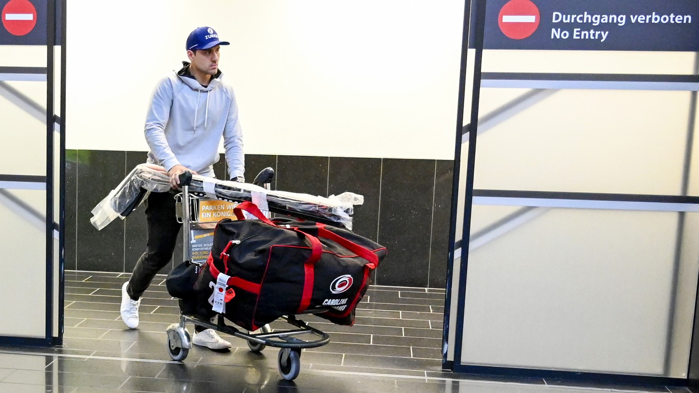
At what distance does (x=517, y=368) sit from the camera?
325 centimetres

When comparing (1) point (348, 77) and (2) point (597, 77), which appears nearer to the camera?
(2) point (597, 77)

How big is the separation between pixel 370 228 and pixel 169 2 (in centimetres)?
234

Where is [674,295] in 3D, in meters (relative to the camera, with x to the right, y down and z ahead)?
(1.53, 0.47, 3.14)

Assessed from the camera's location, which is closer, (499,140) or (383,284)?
(499,140)

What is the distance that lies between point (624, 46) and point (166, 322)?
2896mm

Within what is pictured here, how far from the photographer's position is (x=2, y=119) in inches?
131

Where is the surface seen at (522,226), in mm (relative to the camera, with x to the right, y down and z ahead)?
(824, 143, 3182)

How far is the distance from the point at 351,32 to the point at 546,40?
7.49 feet

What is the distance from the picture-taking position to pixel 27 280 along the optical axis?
11.2 ft

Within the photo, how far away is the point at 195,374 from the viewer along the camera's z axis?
3.10 meters

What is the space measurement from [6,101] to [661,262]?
129 inches

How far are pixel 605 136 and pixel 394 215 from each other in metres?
2.27

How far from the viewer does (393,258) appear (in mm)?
5203

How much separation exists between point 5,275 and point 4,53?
3.68 feet

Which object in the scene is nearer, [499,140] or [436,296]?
[499,140]

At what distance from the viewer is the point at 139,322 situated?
3.96 meters

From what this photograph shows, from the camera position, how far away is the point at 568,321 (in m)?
3.21

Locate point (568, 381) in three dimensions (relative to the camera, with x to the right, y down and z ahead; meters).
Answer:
(1.06, 0.90, 3.22)

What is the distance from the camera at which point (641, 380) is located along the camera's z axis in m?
3.21

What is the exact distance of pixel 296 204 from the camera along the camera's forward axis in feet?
9.24
